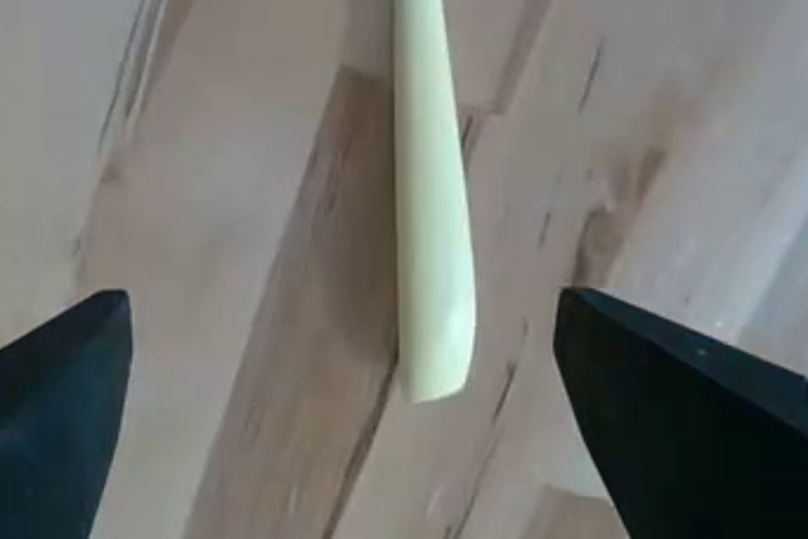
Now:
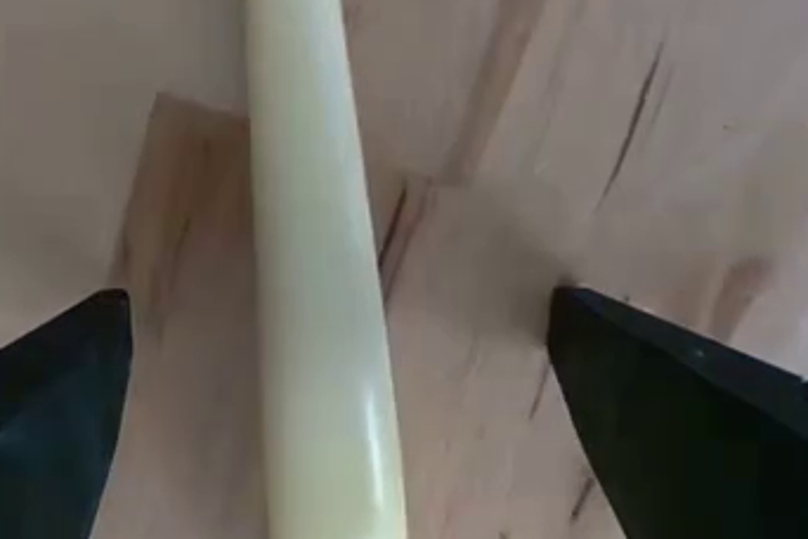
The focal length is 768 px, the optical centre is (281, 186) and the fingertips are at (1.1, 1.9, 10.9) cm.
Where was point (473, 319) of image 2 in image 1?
[510, 188]
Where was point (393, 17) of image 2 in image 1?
[467, 24]
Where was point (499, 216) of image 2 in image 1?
[522, 131]
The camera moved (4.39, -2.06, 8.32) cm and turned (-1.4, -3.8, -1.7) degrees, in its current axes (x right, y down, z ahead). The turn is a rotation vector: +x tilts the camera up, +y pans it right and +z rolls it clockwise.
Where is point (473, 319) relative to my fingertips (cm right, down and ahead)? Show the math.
In image 1: (510, 188)
Lens distortion: small
With the camera's turn undone = (510, 188) rotated by (1.4, 3.8, 1.7) degrees = (567, 177)
Parallax in y = 177 - 319 = -142 px
Pixels from centre = 177 - 186 = -9 px
Depth = (focal length * move down - pixels from centre * move ahead) / parallax = (768 * (-2.06) - (-9) * 8.32) / (-142) = (-1582.08 - (-74.88)) / (-142) = -1507.2 / (-142) = 10.6 cm
Right of the camera = (x - centre x) * depth / focal length = (473 - 281) * 10.6 / 768 = 2.6 cm
Down from the camera = (y - centre y) * depth / focal length = (319 - 186) * 10.6 / 768 = 1.8 cm
Offset = (right, down, depth) - fingertips = (2.6, 1.8, 10.6) - (1.1, 1.9, 10.9) = (1.5, -0.1, -0.3) cm
Between the fingers? yes
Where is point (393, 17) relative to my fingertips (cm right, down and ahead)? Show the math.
In image 1: (467, 24)
Lens distortion: small
With the camera's turn undone = (467, 24) rotated by (1.4, 3.8, 1.7) degrees = (528, 8)
Parallax in x = 528 - 393 = 135 px
Pixels from centre = 528 - 281 = 247 px
Depth = (focal length * move right - pixels from centre * move ahead) / parallax = (768 * 4.39 - 247 * 8.32) / 135 = (3371.52 - 2055.04) / 135 = 1316.48 / 135 = 9.8 cm
Right of the camera = (x - centre x) * depth / focal length = (393 - 281) * 9.8 / 768 = 1.4 cm
Down from the camera = (y - centre y) * depth / focal length = (17 - 186) * 9.8 / 768 = -2.2 cm
Offset = (right, down, depth) - fingertips = (1.4, -2.2, 9.8) - (1.1, 1.9, 10.9) = (0.3, -4.1, -1.1) cm
Between the fingers? no
